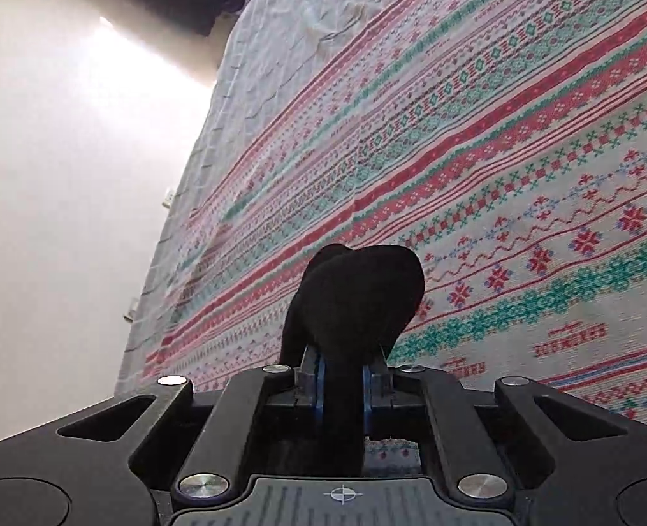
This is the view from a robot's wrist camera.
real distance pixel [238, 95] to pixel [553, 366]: 1074mm.
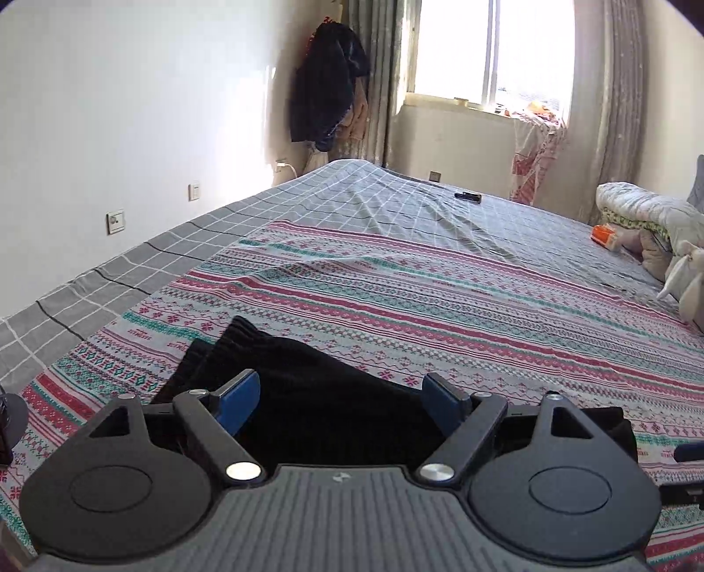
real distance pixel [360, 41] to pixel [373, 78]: 329mm.
